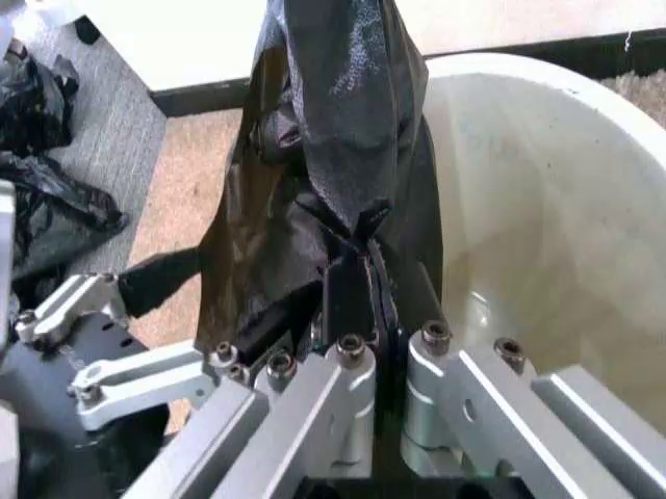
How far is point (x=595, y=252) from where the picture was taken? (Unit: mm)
It's roughly 230 mm from the lens.
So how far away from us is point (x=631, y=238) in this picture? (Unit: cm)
About 20.2 cm from the camera.
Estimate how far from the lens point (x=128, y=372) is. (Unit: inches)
Roughly 4.9 in from the viewpoint.
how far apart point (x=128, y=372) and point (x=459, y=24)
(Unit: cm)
That's roughly 48.0 cm.
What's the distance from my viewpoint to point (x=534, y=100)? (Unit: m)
I'd estimate 0.207 m.
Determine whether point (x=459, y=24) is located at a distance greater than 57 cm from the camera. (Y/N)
N
